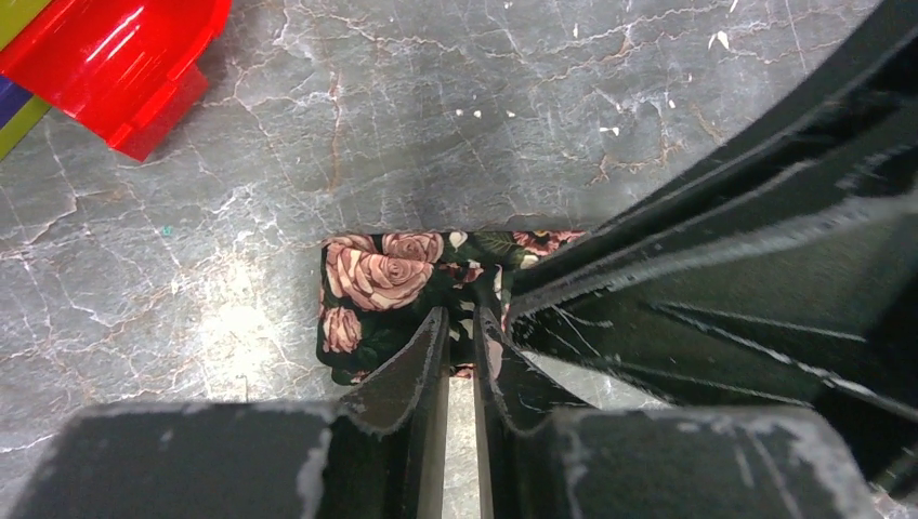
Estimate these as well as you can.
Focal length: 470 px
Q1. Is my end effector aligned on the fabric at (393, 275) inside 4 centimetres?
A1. yes

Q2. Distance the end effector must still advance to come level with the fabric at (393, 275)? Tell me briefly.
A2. Something like 1.8 centimetres.

